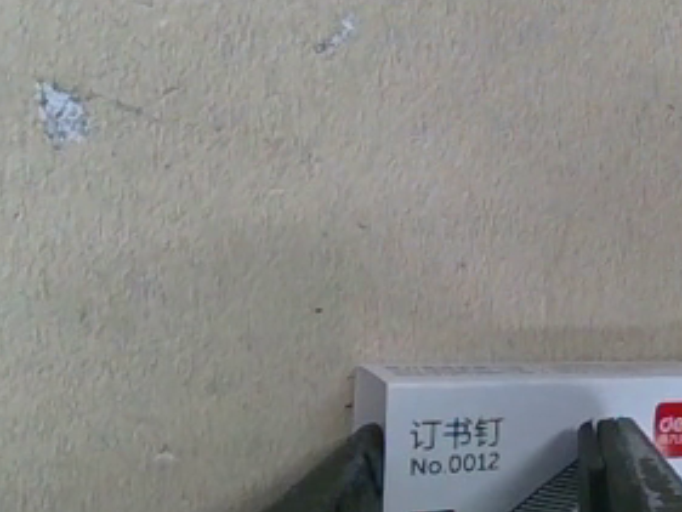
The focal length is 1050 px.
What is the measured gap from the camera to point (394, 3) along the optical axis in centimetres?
14.8

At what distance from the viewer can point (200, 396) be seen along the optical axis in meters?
0.146

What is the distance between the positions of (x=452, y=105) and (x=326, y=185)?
0.072ft

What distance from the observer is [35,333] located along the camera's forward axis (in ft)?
0.459

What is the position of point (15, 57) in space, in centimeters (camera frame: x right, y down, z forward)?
(-3.8, -2.4, 13.6)

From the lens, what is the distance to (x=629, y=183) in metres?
0.160

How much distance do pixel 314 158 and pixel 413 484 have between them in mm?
46

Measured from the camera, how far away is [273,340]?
0.485 feet

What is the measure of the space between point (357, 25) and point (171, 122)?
2.8cm

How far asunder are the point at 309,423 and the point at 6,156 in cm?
5.2

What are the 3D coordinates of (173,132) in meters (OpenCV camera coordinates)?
(-0.021, -0.016, 0.142)

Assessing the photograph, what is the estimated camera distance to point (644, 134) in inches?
6.30

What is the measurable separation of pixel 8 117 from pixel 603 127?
0.083 meters

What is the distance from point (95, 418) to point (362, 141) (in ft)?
0.166

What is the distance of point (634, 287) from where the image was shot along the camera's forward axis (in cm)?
16.2

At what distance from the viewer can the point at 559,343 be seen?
0.159m

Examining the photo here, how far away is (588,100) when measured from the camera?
157 mm

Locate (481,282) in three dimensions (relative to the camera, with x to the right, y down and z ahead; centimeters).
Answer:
(2.1, 0.4, 15.5)
